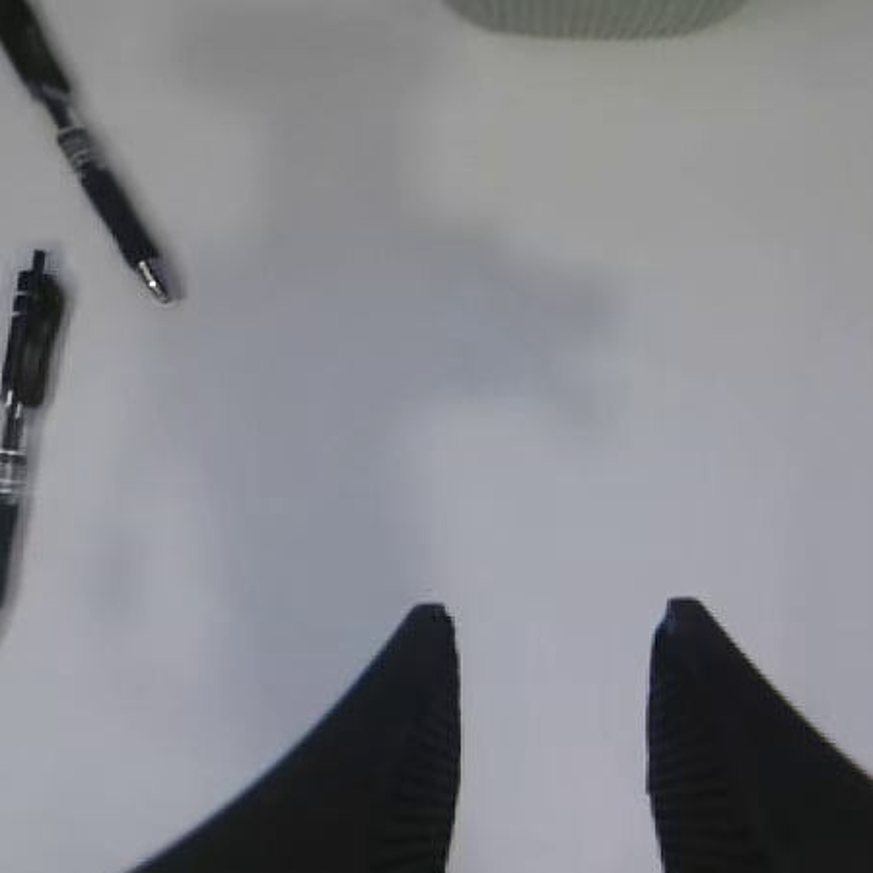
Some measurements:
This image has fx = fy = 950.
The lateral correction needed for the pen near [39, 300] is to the left.
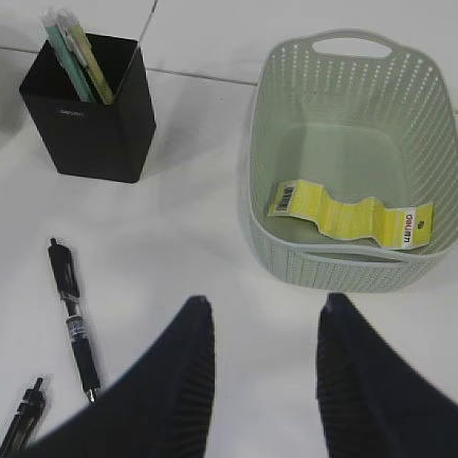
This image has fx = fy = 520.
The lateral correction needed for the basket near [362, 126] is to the right.
